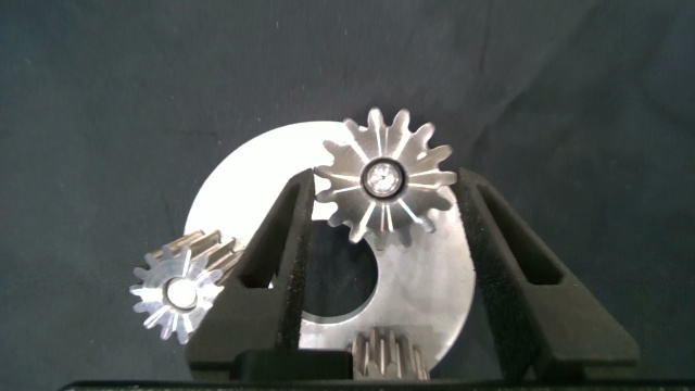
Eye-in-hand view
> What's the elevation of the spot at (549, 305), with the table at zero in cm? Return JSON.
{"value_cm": 9.0}
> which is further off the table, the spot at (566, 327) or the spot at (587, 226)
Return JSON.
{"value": "spot at (566, 327)"}
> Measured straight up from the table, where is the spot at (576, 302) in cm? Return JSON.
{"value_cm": 8.9}
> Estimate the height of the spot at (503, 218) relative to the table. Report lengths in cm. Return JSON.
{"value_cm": 6.3}
